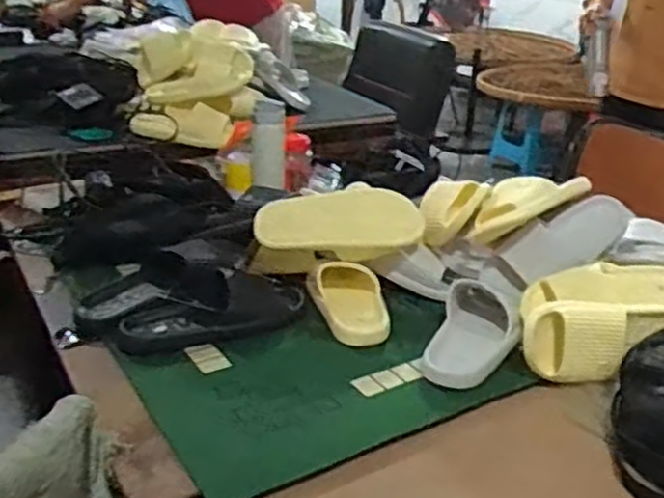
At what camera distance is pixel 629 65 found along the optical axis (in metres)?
1.984

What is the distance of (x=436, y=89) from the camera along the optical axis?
7.152ft

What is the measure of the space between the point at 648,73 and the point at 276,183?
1.152 meters

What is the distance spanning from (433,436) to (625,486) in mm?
209

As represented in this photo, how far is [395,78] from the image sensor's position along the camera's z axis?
2.203m

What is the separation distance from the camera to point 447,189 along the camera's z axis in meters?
1.156

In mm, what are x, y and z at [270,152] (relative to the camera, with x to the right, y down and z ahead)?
(-113, -179, 1392)

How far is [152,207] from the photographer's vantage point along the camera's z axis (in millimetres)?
1191

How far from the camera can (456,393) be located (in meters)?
0.904

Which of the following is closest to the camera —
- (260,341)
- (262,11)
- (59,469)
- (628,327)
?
(59,469)

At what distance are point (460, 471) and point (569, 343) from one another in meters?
0.229

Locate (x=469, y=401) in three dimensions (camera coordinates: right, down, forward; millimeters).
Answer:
(168, 185, 895)

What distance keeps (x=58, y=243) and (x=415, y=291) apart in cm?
57.6

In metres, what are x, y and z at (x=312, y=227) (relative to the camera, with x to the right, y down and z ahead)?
(-0.029, -0.033, 1.122)

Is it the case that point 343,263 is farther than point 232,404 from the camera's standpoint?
Yes

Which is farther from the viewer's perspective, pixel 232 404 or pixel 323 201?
pixel 323 201

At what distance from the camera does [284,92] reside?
5.866 feet

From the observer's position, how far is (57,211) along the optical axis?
1.381m

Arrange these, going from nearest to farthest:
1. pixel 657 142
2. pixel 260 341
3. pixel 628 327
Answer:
pixel 628 327
pixel 260 341
pixel 657 142

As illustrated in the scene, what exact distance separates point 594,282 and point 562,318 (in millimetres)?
126

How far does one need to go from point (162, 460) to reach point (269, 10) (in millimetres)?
2196

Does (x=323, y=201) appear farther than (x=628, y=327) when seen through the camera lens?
Yes

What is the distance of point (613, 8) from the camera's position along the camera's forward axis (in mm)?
2017
